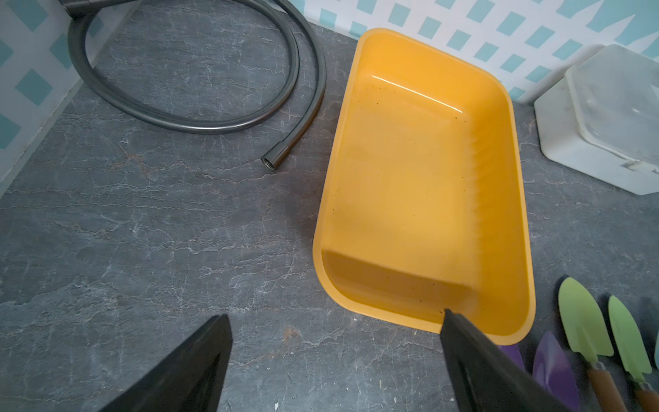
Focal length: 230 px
The jaws are nearer to one of the coiled grey hose and the storage box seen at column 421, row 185, namely the storage box.
